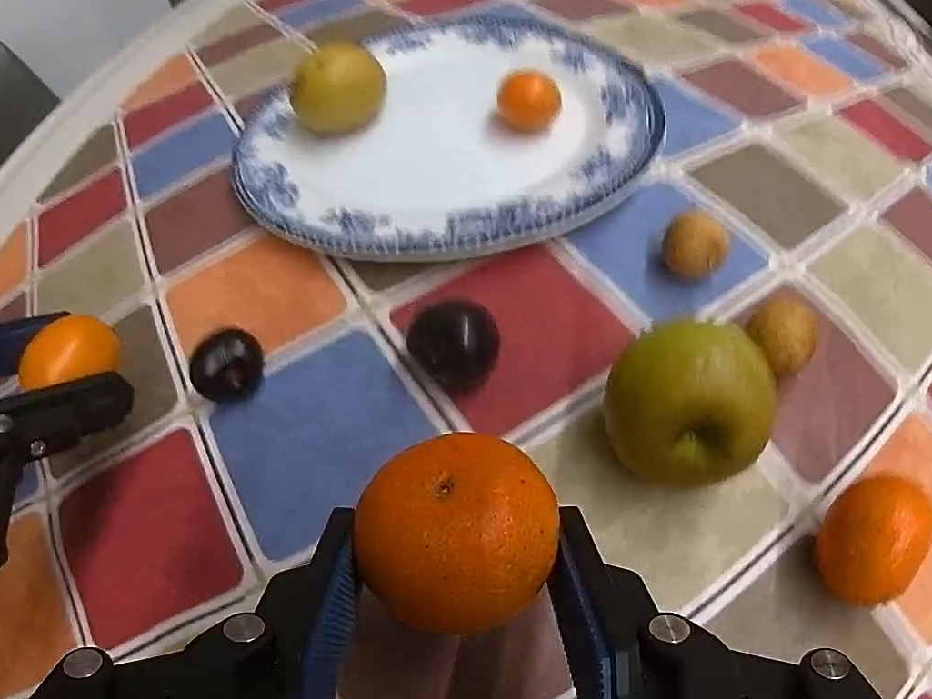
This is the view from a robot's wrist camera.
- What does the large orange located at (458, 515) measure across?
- 3.8 centimetres.
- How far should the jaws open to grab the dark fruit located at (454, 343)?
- 2.7 centimetres.
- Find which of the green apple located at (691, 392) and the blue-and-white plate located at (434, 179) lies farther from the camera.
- The blue-and-white plate.
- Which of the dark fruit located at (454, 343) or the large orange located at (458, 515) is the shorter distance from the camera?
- The large orange.
